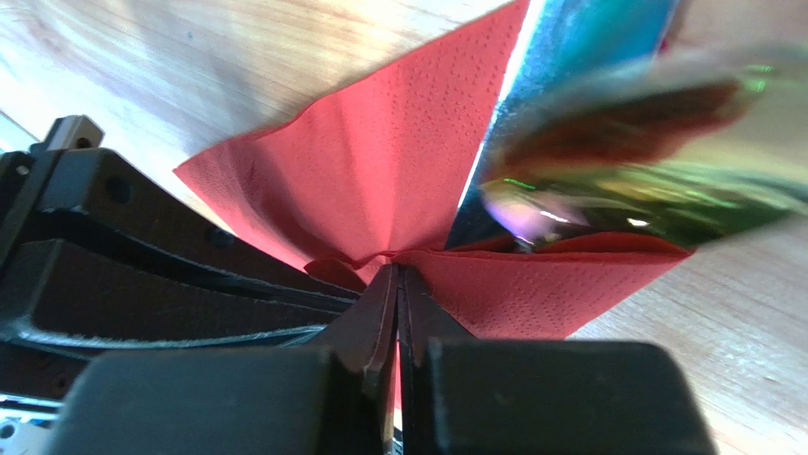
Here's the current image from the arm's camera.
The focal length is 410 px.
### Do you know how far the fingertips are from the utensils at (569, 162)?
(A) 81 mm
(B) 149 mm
A

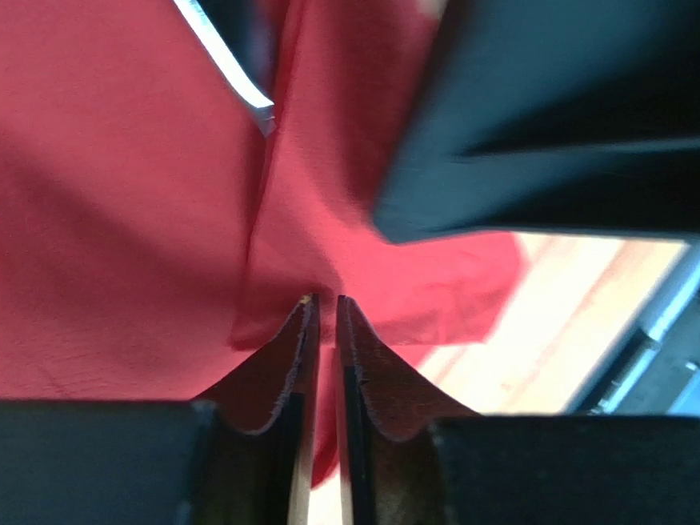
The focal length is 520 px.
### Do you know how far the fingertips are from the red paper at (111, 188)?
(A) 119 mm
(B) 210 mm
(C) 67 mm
C

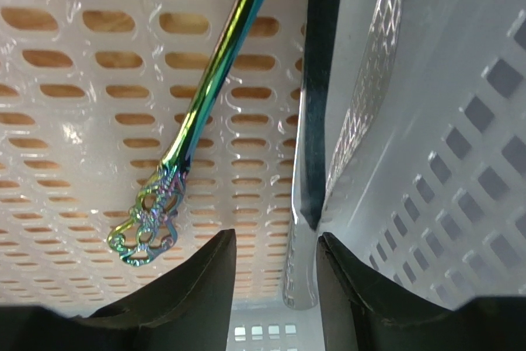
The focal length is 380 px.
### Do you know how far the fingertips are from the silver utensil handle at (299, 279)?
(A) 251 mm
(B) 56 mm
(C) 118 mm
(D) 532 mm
B

